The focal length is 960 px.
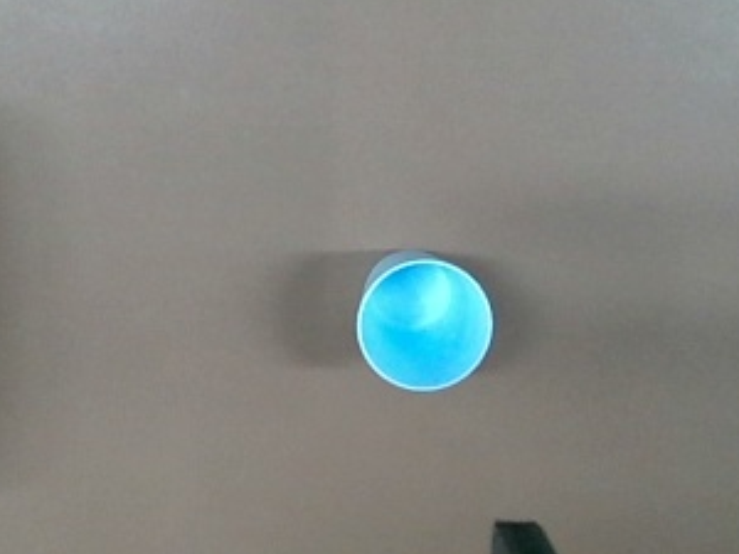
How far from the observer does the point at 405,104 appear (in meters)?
0.608

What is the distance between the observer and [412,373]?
584 millimetres

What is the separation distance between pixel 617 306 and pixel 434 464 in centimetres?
16.0

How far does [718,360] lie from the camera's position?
2.164 feet

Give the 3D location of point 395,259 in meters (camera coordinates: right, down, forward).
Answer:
(0.015, -0.012, 0.610)

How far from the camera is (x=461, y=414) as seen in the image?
0.656 metres

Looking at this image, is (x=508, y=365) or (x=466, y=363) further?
(x=508, y=365)

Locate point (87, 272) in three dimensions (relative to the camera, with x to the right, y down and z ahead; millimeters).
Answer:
(-186, -3, 616)

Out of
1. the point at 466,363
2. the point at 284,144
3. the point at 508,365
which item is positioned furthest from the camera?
the point at 508,365

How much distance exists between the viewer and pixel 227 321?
63.0 cm

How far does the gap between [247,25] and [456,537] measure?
1.221 ft

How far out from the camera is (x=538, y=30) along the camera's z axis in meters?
0.603

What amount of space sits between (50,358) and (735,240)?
1.496ft

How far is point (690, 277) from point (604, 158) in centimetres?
9.8

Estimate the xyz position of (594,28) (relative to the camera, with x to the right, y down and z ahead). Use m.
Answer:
(0.140, -0.157, 0.606)

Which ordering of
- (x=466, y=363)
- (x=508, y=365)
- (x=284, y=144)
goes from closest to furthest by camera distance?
1. (x=466, y=363)
2. (x=284, y=144)
3. (x=508, y=365)

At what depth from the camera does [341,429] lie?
0.652 m

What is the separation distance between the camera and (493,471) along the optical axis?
66.6 centimetres

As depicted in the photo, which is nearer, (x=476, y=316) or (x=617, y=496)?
(x=476, y=316)

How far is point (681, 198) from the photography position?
0.633m

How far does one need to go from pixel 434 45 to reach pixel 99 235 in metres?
0.248

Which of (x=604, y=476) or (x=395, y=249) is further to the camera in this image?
(x=604, y=476)

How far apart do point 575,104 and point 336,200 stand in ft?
0.535
